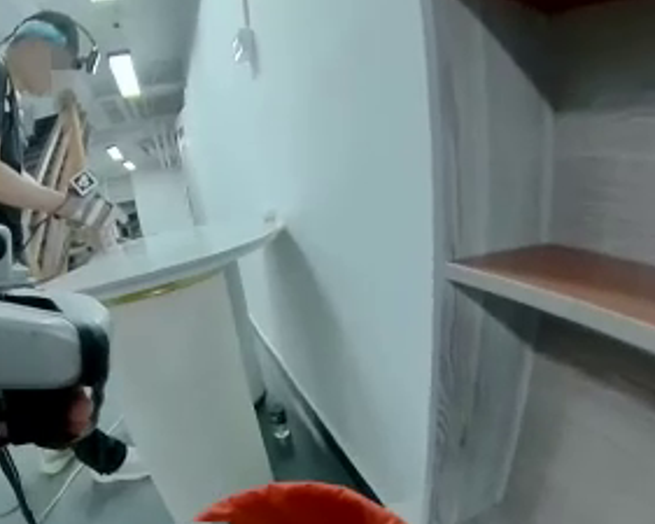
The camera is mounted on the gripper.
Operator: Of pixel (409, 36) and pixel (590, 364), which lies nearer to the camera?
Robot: Pretty sure it's pixel (590, 364).
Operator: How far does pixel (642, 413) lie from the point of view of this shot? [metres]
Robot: About 0.211m.
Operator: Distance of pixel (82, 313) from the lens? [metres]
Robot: Close to 0.133m.
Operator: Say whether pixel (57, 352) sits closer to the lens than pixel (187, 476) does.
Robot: yes
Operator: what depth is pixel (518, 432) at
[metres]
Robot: It's roughly 0.335m from the lens.
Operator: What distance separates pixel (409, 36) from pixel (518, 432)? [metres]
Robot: Close to 0.515m.
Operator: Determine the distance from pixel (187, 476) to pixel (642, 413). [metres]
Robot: 0.765m
